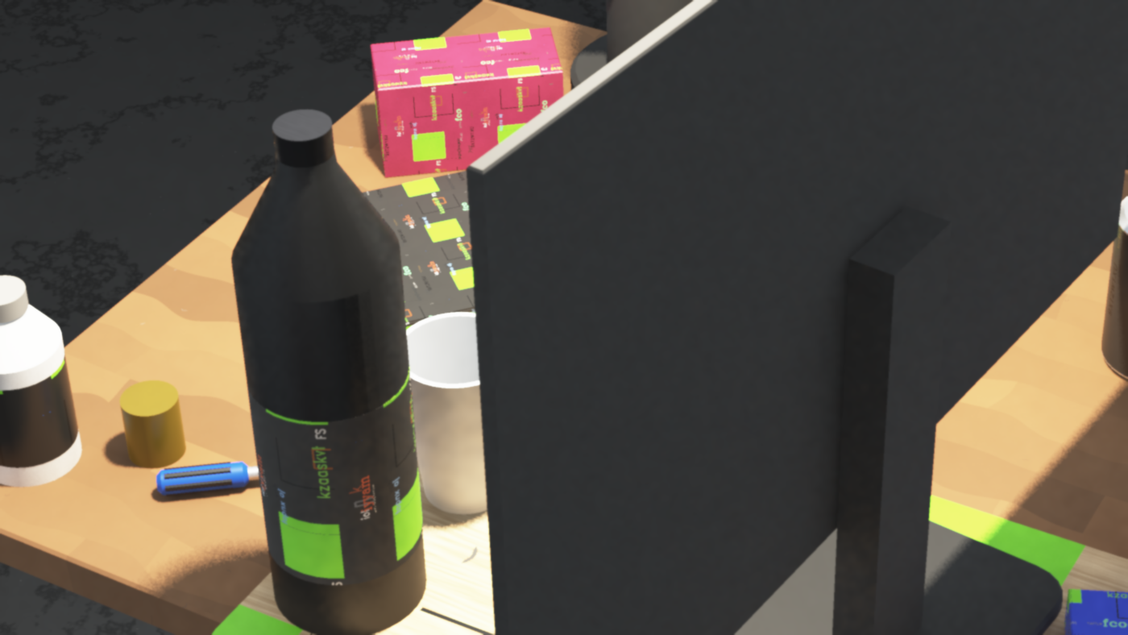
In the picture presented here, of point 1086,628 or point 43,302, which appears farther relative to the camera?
point 43,302

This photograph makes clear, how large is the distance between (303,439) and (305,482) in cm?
3.0

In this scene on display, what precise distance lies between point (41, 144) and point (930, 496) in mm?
2397

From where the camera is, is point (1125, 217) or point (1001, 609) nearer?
point (1001, 609)

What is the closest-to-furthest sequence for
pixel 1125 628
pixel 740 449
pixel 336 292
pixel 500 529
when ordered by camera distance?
pixel 500 529 < pixel 740 449 < pixel 336 292 < pixel 1125 628

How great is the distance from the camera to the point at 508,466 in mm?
1027

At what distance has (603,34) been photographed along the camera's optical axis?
196.7 centimetres

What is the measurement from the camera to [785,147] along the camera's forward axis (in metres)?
1.134

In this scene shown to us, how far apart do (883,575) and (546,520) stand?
323 millimetres

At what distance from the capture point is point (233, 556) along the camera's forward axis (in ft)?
4.886

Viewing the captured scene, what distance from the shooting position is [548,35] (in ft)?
5.977

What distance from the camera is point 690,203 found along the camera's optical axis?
1.079 m

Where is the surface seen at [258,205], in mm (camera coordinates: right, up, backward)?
(-157, 58, -1307)

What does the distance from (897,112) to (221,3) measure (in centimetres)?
274.2

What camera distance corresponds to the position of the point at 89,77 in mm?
3683

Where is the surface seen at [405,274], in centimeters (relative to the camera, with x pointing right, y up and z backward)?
(-10.4, 2.8, -166.9)

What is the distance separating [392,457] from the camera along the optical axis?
1.373 m
